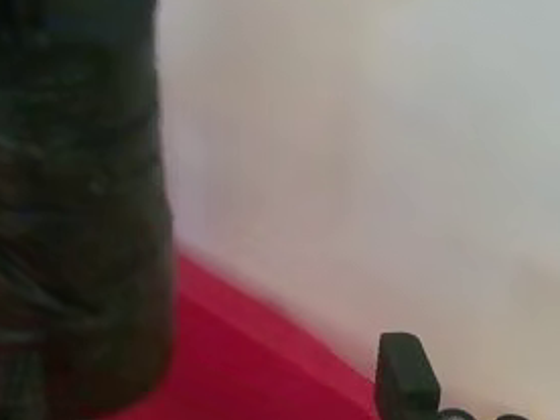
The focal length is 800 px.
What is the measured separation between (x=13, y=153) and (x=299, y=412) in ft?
0.61

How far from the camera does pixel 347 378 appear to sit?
0.28 m

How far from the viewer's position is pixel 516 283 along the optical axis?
24.8 centimetres

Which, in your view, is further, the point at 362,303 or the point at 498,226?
the point at 362,303

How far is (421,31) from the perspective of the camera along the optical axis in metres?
0.22

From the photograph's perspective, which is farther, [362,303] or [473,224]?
[362,303]

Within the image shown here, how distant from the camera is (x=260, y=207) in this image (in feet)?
0.95

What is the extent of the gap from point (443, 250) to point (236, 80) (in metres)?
0.09

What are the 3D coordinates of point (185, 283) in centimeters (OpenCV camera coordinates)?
(-3.6, 2.7, 30.0)

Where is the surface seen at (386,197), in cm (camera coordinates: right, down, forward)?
(3.3, -0.4, 25.8)

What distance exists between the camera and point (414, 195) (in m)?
0.25

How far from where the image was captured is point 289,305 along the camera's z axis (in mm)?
306

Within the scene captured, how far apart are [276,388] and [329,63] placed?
11.8cm

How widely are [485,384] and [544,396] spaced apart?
0.02 m

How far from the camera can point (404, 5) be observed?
222 millimetres

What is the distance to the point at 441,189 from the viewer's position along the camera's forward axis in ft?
0.81

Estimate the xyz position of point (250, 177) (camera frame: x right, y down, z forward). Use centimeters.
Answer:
(-1.1, -1.2, 28.5)

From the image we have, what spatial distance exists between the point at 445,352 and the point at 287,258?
6.3cm

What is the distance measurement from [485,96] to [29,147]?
0.447 feet

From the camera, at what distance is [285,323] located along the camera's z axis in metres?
0.29
